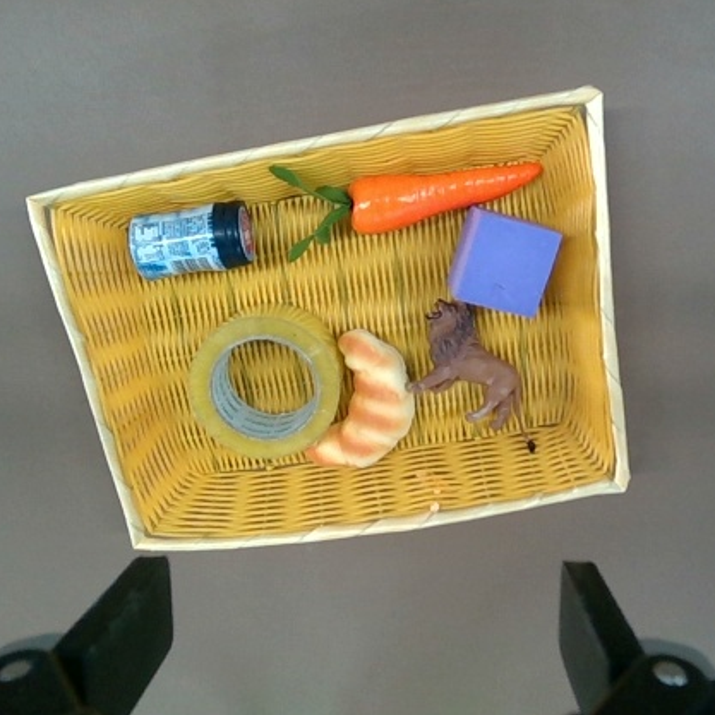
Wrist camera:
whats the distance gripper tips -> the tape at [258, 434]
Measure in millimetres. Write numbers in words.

three hundred sixty millimetres

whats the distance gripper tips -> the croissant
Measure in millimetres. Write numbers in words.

three hundred forty-four millimetres

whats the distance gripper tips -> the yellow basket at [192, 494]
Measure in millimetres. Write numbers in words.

four hundred thirty-three millimetres

